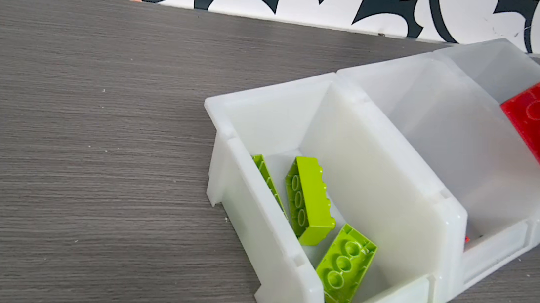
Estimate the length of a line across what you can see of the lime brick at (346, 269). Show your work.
Actual size ≈ 3.3 cm
Opposite edges: (323, 258), (362, 277)
Size in the image = √((362 − 323)² + (277 − 258)²) = 43 px
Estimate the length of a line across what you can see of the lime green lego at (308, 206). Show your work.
Actual size ≈ 6.9 cm
Opposite edges: (297, 157), (317, 243)
Size in the image = √((317 − 297)² + (243 − 157)²) = 88 px
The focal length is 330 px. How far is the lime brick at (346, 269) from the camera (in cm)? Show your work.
Depth = focal length × actual size ÷ size in the image = 330 × 3.3 ÷ 43 = 25.3 cm
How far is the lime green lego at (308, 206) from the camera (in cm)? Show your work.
Depth = focal length × actual size ÷ size in the image = 330 × 6.9 ÷ 88 = 25.9 cm
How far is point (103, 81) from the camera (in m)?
0.34
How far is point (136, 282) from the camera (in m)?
0.24
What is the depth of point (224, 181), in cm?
26.0
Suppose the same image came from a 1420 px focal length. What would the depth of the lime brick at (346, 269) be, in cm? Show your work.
Depth = focal length × actual size ÷ size in the image = 1420 × 3.3 ÷ 43 = 109.0 cm
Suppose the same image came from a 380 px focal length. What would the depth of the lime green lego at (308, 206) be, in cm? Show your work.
Depth = focal length × actual size ÷ size in the image = 380 × 6.9 ÷ 88 = 29.8 cm
